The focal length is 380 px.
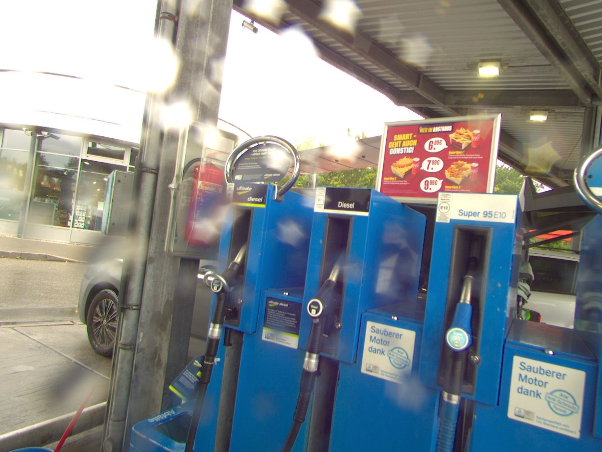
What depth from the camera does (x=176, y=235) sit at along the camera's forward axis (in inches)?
74.4

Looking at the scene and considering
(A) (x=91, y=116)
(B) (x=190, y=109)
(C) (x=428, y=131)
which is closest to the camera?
(C) (x=428, y=131)

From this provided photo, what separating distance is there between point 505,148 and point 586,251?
463mm

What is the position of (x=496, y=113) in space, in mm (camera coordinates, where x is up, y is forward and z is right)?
(345, 1192, 626)

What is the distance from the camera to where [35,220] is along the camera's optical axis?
13.6m

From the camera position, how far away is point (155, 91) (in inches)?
80.4

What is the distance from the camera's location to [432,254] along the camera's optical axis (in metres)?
1.71

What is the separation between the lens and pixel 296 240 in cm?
155

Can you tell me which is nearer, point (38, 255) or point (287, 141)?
point (287, 141)

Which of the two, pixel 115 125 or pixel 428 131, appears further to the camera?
pixel 115 125

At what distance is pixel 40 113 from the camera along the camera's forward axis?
43.0ft

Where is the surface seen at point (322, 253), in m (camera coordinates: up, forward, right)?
(-0.11, 1.64, 0.10)

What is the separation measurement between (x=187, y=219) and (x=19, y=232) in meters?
14.3

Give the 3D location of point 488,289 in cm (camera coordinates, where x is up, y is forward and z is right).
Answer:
(-35, 214, 109)

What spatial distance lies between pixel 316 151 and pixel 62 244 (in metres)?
8.91

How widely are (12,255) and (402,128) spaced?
36.3 feet

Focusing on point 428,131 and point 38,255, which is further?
point 38,255

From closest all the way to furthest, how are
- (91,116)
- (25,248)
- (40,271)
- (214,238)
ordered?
(214,238) → (40,271) → (25,248) → (91,116)

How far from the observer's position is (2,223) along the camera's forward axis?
44.6ft

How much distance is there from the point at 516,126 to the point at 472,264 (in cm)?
75

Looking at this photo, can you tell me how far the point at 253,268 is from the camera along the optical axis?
294 cm

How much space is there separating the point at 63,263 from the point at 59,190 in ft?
34.0

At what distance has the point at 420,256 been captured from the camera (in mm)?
1547
